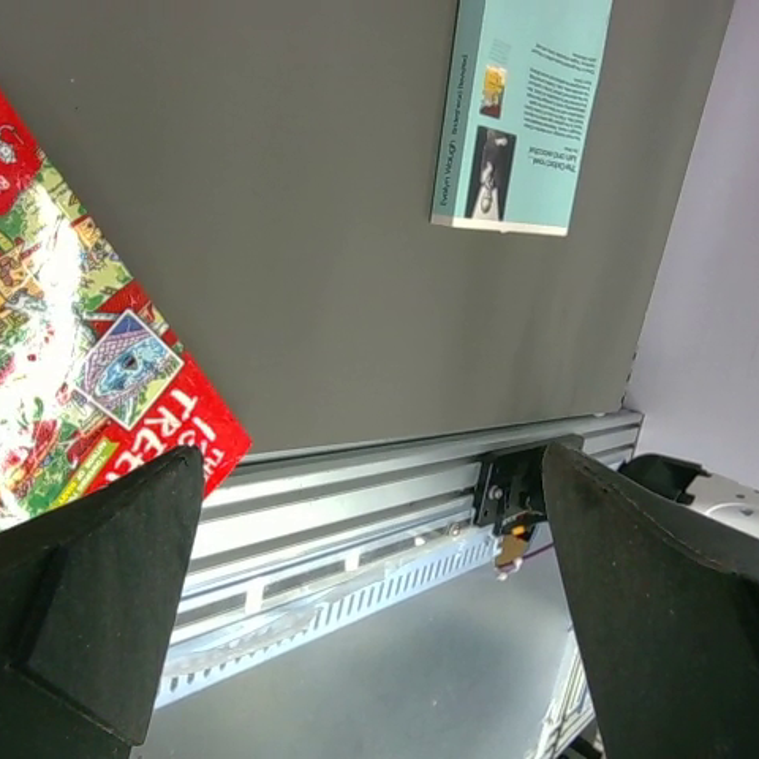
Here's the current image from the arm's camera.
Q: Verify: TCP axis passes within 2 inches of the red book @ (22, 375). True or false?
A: false
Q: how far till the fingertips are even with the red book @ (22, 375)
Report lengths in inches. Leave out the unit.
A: 2.5
